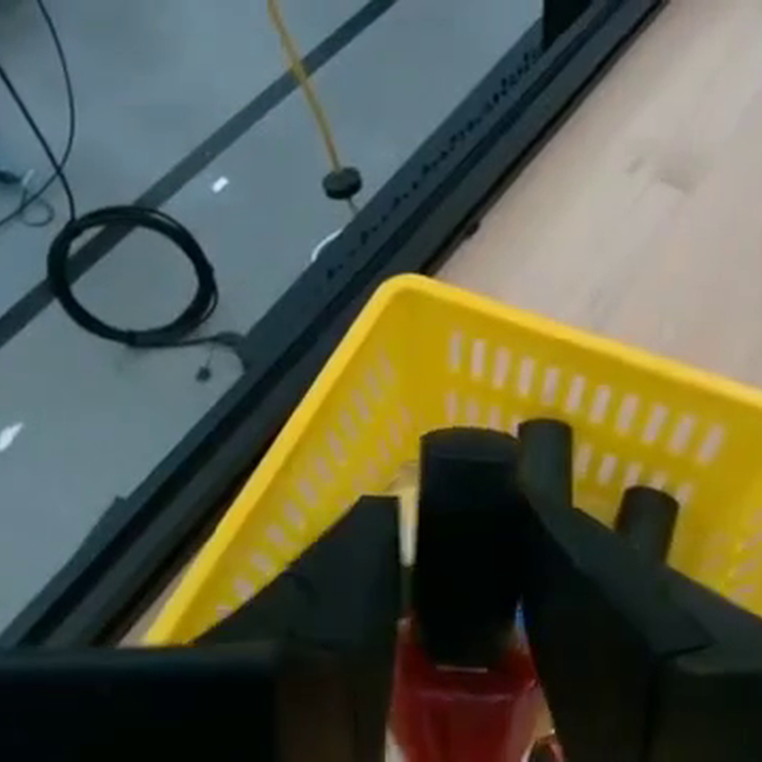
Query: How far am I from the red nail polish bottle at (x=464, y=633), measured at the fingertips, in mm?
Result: The red nail polish bottle at (x=464, y=633) is 21 mm away.
